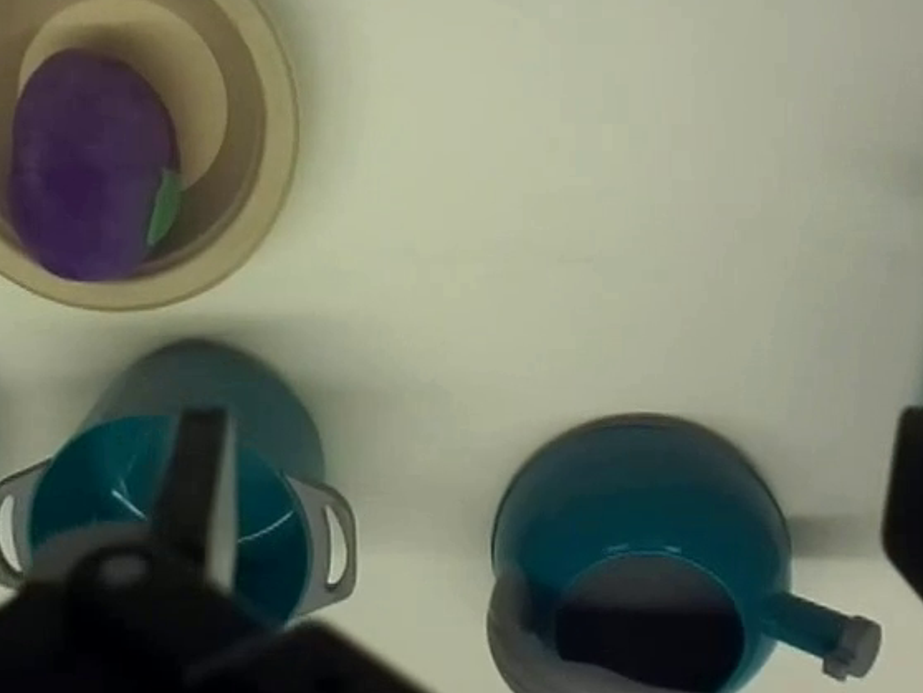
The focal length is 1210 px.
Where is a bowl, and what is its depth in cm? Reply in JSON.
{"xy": [258, 113], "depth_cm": 47.2}
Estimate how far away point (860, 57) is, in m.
0.46
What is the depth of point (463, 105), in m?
0.49
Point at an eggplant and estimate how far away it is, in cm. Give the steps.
Position in the image: (91, 162)
Opposite edges: (87, 280), (105, 55)
Size in the image = √((105 - 87)² + (280 - 55)²) = 226 px
Physical size ≈ 8.6 cm
Depth = focal length · physical size / size in the image = 1210 · 8.6 / 226 = 46.0 cm
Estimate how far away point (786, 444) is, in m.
0.52
